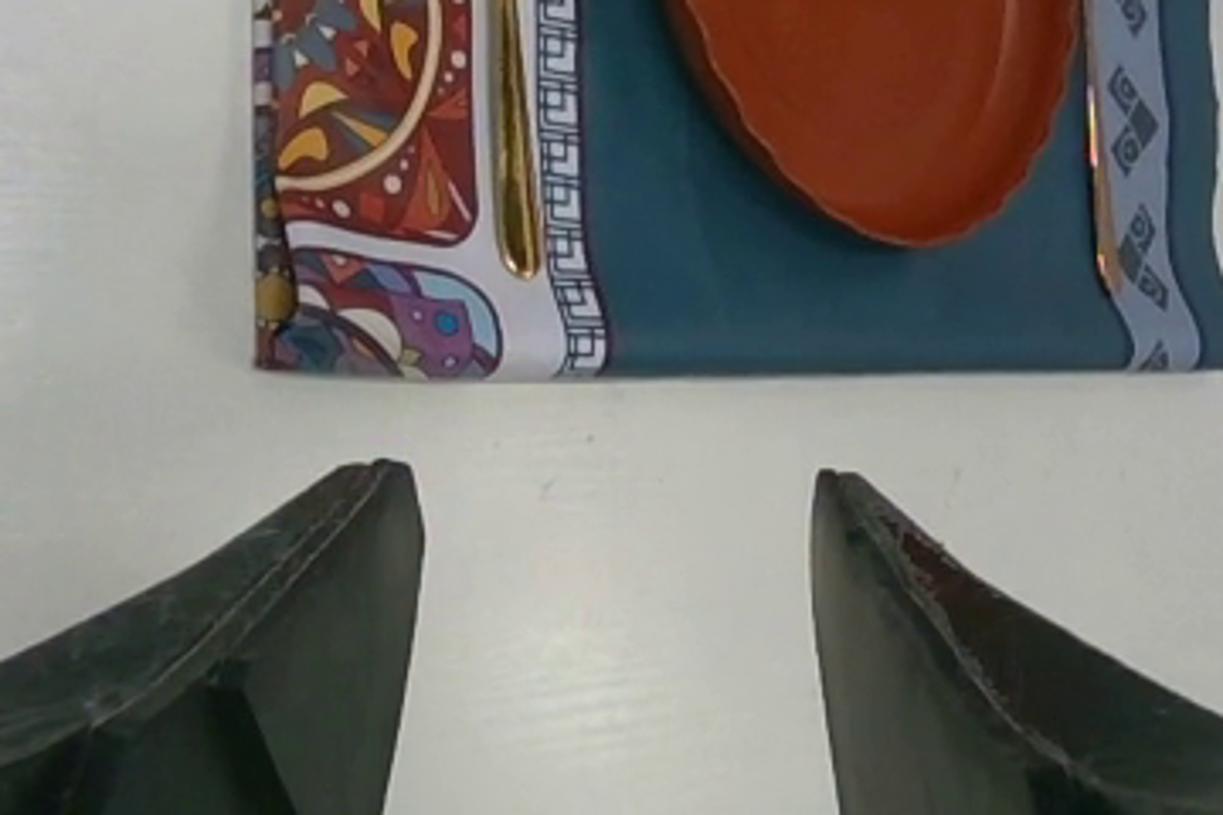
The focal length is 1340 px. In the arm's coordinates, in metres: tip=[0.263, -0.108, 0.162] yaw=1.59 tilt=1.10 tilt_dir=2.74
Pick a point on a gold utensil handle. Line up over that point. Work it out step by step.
Gold utensil handle: pixel (511, 89)
Going straight down, the gripper lands at: (159, 454)
Error right in the image ~ 0.078 m
Error up in the image ~ 0.087 m
Image right, in the arm's axes = (cos(yaw), sin(yaw)) = (cos(1.59), sin(1.59)) = (-0.019, 1.000)
Image up, in the arm's axes = (-sin(yaw), cos(yaw)) = (-1.000, -0.019)
Move = error right * image right + error up * image up = 0.078 * (-0.019, 1.000) + 0.087 * (-1.000, -0.019) = (-0.088, 0.076) m
New position = tip + move = (0.263, -0.108) + (-0.088, 0.076) = (0.175, -0.032) m
Length of the move = sqrt((-0.088)**2 + 0.076**2) = 0.116 m
Lined up before the move (within 0.02 m)? 0.116 >= 0.02, so no
